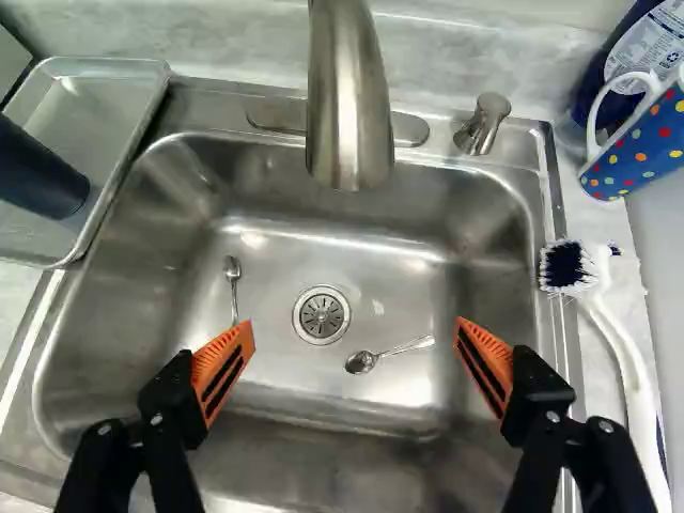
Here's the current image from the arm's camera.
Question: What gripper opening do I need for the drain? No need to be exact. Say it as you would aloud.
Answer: One hundred fourteen millimetres

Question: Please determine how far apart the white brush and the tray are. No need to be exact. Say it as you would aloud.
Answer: Seven hundred fourteen millimetres

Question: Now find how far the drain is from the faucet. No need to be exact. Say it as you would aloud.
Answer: Four hundred twenty-two millimetres

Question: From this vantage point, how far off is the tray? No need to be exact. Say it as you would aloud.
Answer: Three hundred sixty-five millimetres

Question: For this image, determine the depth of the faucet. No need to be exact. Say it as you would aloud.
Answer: One hundred twenty-eight millimetres

